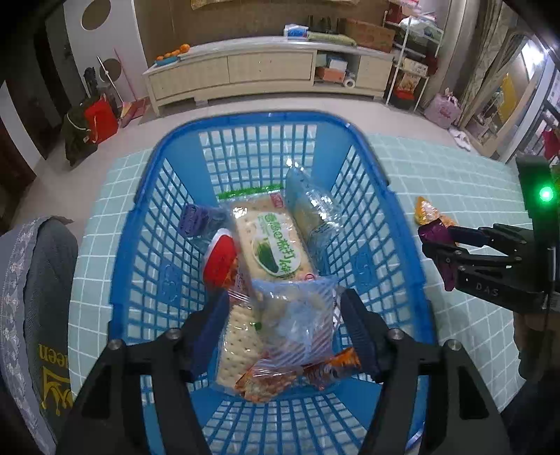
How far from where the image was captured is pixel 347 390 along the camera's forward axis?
0.148m

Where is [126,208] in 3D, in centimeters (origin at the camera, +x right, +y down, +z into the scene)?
(-24.8, -4.2, 27.1)

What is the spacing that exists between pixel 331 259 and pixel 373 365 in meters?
0.151

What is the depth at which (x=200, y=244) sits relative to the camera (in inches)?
7.78

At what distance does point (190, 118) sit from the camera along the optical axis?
113.7cm

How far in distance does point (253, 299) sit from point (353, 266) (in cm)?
8.8

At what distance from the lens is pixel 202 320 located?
8.5cm

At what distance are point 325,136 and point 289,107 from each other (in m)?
1.213

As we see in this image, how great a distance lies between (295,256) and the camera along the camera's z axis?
0.184 metres

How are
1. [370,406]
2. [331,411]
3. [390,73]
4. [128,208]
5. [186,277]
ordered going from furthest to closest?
1. [390,73]
2. [128,208]
3. [186,277]
4. [331,411]
5. [370,406]

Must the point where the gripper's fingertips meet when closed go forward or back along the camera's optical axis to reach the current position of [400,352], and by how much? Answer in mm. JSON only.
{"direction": "back", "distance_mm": 69}

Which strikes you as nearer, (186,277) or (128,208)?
(186,277)

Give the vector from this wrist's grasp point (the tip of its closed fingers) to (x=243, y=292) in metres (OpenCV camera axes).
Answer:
(-0.034, 0.015, 0.048)

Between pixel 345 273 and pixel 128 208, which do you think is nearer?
pixel 345 273

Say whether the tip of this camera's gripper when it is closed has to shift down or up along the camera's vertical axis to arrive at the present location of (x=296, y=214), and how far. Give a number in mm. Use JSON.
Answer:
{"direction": "up", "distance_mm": 54}

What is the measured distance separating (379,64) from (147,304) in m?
1.727

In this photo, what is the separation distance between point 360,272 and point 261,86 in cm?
144.6

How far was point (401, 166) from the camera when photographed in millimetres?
324

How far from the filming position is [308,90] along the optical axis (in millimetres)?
1241

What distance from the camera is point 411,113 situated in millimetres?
1296

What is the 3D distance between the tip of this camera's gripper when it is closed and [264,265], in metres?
0.049

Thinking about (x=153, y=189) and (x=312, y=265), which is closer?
(x=153, y=189)

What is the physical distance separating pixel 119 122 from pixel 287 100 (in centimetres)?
134.4

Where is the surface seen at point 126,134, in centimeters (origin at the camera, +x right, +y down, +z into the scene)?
(-114.0, -72.8, 111.4)

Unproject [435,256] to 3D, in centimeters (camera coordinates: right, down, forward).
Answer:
(14.6, 2.1, 16.8)

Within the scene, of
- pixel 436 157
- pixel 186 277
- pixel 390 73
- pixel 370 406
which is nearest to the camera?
pixel 370 406

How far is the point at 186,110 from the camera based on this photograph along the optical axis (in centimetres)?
118.6
